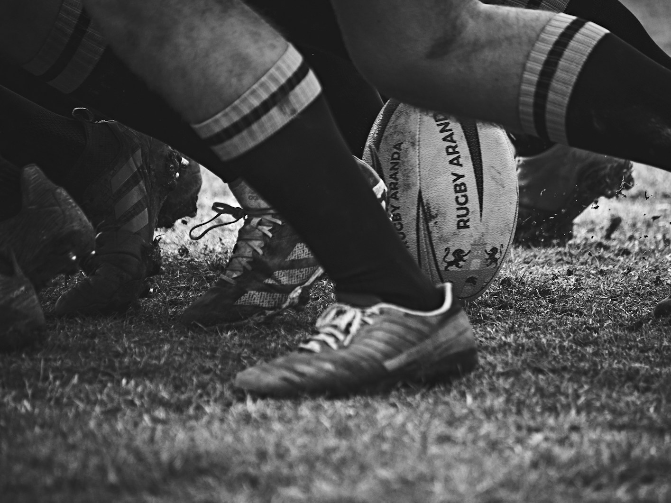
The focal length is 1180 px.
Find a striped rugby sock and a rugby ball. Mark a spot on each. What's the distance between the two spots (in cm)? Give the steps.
Striped rugby sock: at (316, 182), depth ≈ 125.9 cm
Rugby ball: at (447, 192), depth ≈ 166.9 cm
Difference across the image ≈ 16.3 cm
Depth difference = 166.9 - 125.9 = 41.0 cm
Total distance = √(difference across the image² + depth difference²) = √(16.3² + 41.0²) = 44.1 cm
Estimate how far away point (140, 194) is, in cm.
169.5
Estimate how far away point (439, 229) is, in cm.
166.2
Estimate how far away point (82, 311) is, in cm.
160.4
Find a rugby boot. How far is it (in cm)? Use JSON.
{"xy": [371, 351], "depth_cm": 124.3}
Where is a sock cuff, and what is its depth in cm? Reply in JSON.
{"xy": [556, 74], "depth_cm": 129.0}
